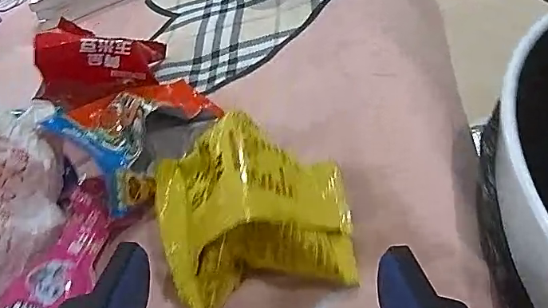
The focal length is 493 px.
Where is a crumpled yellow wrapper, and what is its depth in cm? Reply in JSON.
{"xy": [258, 207], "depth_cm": 14.6}
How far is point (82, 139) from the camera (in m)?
0.21
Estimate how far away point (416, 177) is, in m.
0.18
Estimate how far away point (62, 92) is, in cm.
25.8
